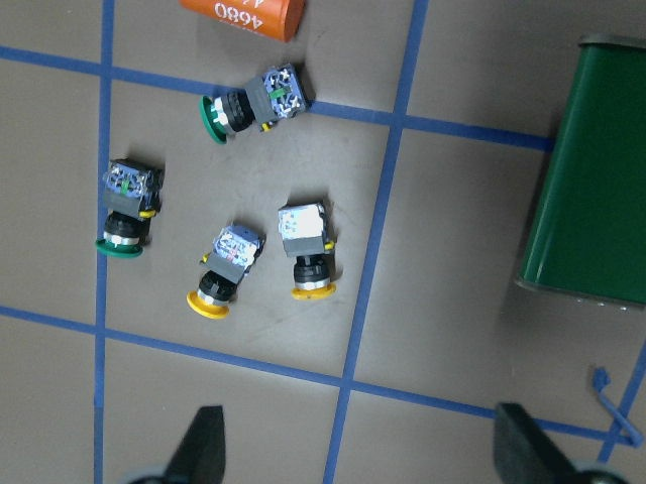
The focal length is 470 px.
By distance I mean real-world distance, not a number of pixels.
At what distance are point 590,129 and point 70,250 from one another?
1.405 ft

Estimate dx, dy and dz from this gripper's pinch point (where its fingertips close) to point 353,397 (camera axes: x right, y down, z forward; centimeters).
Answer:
(1.3, 8.7, 27.4)

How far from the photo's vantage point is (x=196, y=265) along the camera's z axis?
0.416 meters

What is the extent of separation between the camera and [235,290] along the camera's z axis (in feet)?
1.347

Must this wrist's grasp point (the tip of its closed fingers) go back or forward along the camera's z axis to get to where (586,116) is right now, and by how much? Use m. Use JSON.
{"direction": "forward", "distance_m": 0.120}

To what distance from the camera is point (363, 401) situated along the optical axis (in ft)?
1.426

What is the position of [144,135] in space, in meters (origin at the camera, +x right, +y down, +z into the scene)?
(-0.152, -0.088, 0.389)

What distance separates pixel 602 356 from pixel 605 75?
241mm

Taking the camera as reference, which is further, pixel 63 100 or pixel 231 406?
pixel 231 406

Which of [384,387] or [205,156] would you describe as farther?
[384,387]

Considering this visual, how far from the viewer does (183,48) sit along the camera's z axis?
367 millimetres

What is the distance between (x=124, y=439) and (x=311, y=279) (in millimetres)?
282

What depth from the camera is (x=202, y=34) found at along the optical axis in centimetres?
36.2

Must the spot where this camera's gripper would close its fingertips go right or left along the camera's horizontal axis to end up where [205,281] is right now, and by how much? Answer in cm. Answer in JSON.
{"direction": "left", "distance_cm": 11.4}

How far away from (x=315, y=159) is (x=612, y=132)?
0.207 meters

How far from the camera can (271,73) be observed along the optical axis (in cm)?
33.9

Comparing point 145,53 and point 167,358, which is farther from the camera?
point 167,358

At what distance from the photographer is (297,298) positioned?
1.361 feet

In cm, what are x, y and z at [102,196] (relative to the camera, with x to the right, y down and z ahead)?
(-18.3, -3.7, 38.0)

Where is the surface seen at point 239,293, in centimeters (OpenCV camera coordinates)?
(-7.9, 4.7, 42.0)

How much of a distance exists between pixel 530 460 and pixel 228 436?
39.9 centimetres

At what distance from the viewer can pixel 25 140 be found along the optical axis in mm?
403

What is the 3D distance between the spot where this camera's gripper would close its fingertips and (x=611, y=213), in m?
0.226

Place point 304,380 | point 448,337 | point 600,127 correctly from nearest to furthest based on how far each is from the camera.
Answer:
point 600,127 < point 448,337 < point 304,380

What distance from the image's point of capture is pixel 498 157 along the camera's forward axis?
0.360 meters

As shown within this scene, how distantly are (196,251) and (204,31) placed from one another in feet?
0.592

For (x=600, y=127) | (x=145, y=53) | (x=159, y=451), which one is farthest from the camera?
(x=159, y=451)
